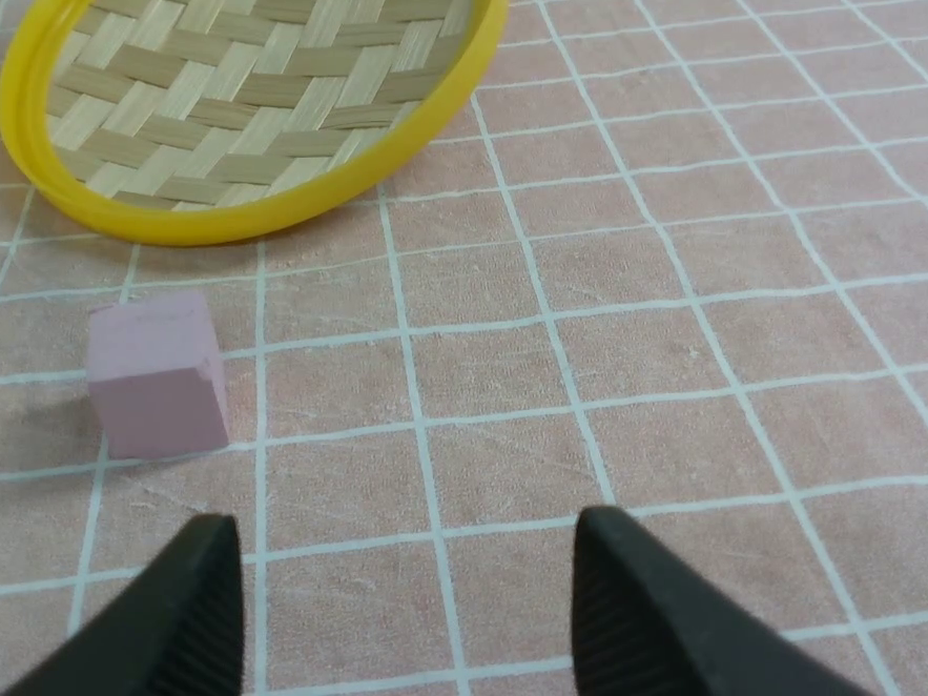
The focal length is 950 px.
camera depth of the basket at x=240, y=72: 42.6 cm
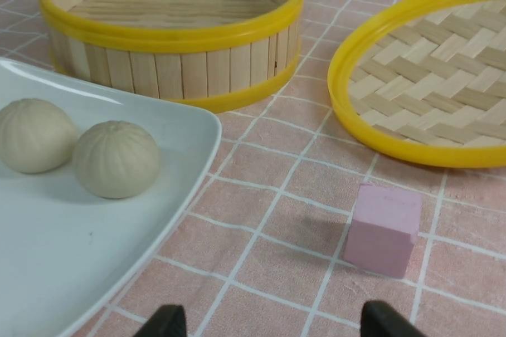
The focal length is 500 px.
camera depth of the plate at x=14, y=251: 28.7 cm
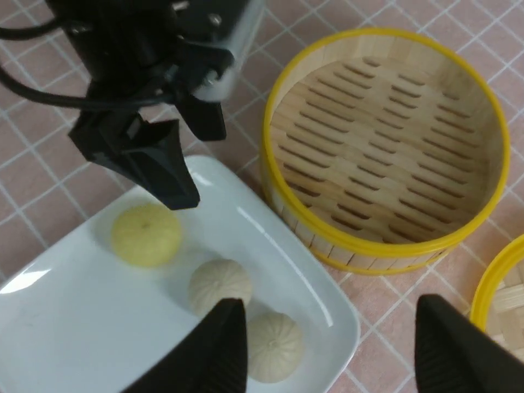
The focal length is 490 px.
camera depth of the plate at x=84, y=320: 41.5 cm
